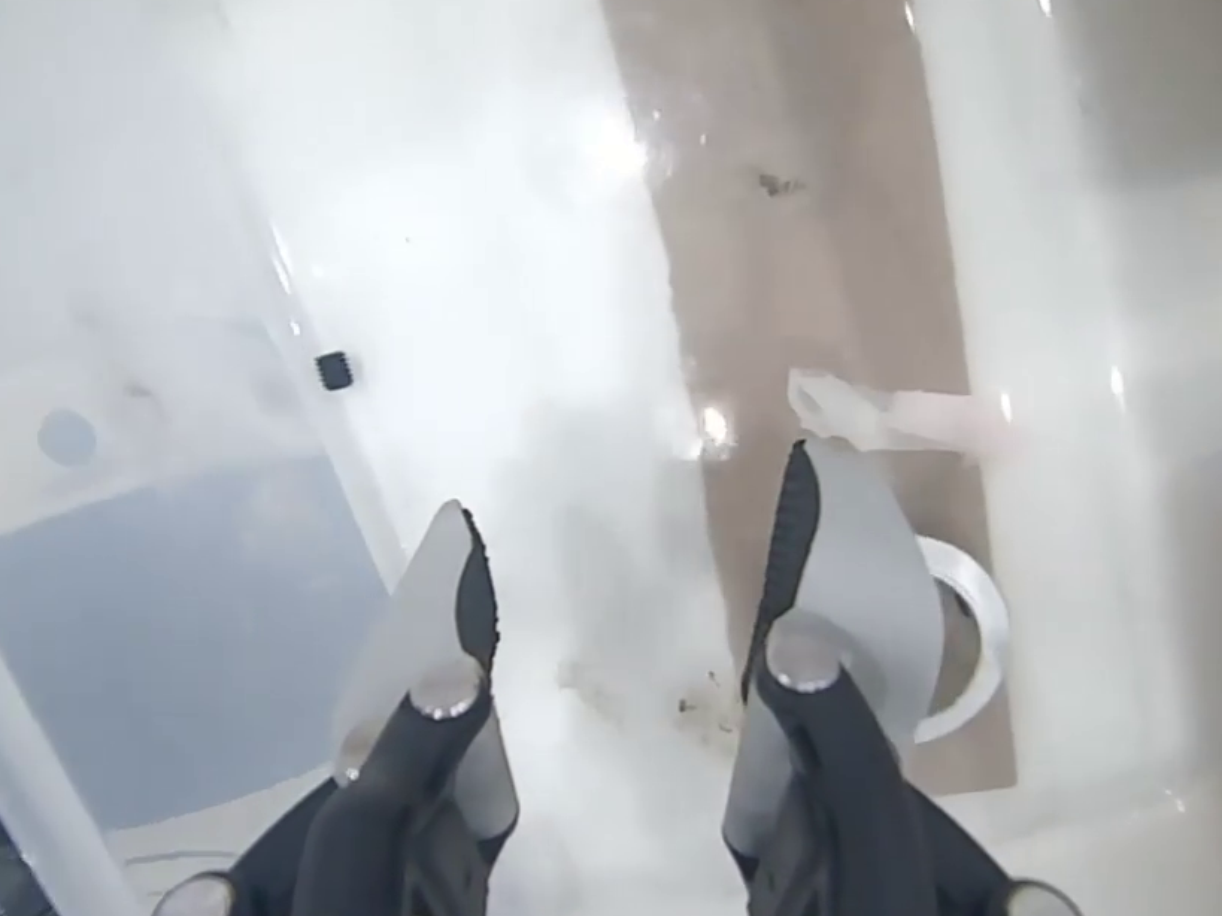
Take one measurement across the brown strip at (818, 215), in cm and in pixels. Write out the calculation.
Actual size ≈ 5.6 cm
Edge pixels: (667, 247), (940, 191)
Apparent size = √((940 - 667)² + (247 - 191)²) = 279 px
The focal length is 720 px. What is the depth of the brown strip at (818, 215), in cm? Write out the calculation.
Distance = focal length × actual size / apparent size = 720 × 5.6 / 279 = 14.5 cm
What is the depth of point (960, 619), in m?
0.16
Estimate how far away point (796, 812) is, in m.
0.08
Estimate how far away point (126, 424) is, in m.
0.18
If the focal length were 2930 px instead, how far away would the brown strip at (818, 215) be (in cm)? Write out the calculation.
Distance = focal length × actual size / apparent size = 2930 × 5.6 / 279 = 58.8 cm
